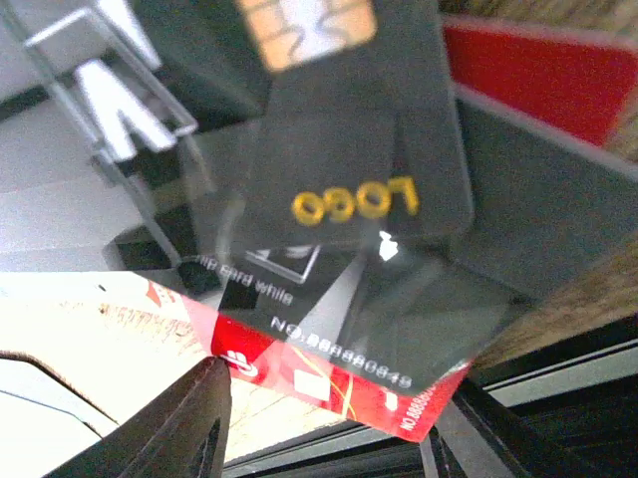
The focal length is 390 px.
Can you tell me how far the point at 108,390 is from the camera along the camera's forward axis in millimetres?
135

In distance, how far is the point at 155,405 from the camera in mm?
65

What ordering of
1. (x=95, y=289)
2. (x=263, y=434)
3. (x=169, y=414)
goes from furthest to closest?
(x=263, y=434) > (x=95, y=289) > (x=169, y=414)

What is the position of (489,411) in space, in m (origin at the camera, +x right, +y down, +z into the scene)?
(0.029, 0.029, 0.065)

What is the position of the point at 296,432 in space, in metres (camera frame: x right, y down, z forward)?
(-0.006, 0.056, 0.111)

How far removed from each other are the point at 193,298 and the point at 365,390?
0.037m

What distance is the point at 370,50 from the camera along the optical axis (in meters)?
0.036

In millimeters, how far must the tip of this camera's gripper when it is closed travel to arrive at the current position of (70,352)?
81

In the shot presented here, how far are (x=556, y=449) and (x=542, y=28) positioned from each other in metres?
0.054

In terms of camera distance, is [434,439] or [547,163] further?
[434,439]

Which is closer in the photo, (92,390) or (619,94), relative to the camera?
(619,94)

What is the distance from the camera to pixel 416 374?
0.067 meters

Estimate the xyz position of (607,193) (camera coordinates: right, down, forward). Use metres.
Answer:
(0.029, -0.005, 0.039)

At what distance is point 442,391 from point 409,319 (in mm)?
21

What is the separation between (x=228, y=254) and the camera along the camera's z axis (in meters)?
0.059

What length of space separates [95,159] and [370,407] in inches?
2.61

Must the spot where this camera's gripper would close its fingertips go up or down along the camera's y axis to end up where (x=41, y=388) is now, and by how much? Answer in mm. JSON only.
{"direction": "down", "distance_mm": 27}

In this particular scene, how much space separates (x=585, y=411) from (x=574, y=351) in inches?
0.84

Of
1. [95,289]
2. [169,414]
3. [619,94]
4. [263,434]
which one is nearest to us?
[619,94]

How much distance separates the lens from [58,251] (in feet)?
0.238

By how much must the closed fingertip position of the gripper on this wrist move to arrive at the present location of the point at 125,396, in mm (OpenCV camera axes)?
(-68, 20, 39)

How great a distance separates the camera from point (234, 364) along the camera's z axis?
8.3cm

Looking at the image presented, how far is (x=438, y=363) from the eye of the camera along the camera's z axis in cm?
6.3

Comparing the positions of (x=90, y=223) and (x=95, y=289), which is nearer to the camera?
(x=90, y=223)

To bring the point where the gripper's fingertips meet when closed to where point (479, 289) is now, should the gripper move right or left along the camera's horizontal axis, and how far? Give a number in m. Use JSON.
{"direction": "right", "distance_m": 0.020}

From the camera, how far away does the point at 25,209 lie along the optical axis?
0.219 ft

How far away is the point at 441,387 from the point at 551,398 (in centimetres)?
4.6
